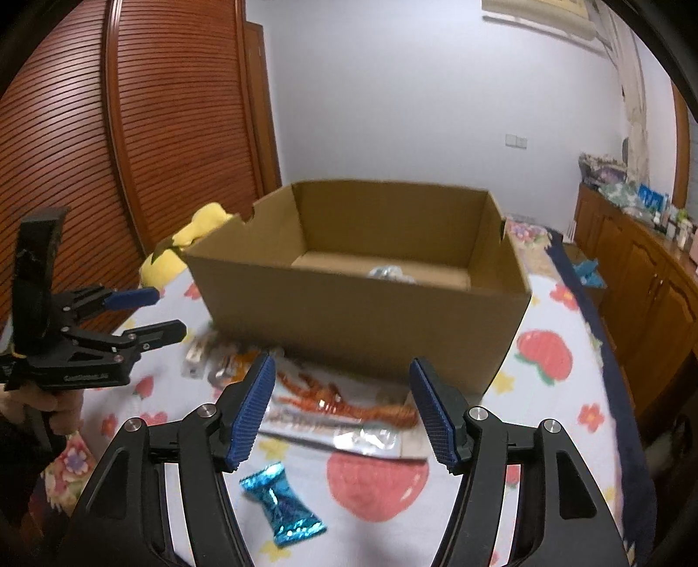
Is the spot at (517, 198) nearer to the camera than the blue foil candy at (282, 505), or the other way round?
Answer:
The blue foil candy at (282, 505).
ok so the large packet at (344, 413) and the spot at (511, 154), which one is further away from the camera in this shot
Answer:
The spot at (511, 154).
What's the z-distance of the spot at (324, 76) from the camera?
Answer:
1.61 metres.
For the spot at (203, 196) and the spot at (313, 166), whose distance to the camera is larger?
Answer:
The spot at (313, 166).
Depth estimate for the spot at (261, 64), please.
Answer:
1.58 metres.
What's the depth of the spot at (114, 344) in this frame?
Answer:
0.13 metres.
